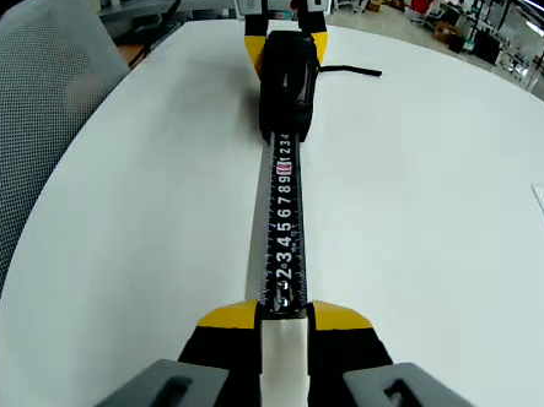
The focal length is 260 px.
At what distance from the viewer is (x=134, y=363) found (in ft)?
0.39

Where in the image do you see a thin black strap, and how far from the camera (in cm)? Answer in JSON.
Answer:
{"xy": [351, 69], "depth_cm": 32.1}

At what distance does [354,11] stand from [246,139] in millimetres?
4301

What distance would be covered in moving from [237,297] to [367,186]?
132mm

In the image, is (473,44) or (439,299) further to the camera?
(473,44)

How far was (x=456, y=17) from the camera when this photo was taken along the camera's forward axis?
262.2 cm

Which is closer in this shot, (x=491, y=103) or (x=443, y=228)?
(x=443, y=228)

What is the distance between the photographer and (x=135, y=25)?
1297 millimetres

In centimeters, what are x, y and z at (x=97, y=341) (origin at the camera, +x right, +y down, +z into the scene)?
(-11.1, 9.0, 12.0)

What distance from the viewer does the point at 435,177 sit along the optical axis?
0.700 ft

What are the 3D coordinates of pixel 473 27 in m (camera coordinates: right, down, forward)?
(3.178, -2.732, 2.452)

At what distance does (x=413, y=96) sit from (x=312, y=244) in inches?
10.89

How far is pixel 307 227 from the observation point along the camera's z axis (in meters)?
0.18

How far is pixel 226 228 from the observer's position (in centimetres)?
17.5

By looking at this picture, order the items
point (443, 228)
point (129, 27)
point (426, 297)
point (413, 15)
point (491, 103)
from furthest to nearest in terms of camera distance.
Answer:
1. point (413, 15)
2. point (129, 27)
3. point (491, 103)
4. point (443, 228)
5. point (426, 297)

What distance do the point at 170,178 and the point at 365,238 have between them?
0.16m

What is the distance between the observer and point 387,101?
285mm

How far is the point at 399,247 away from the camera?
171 millimetres
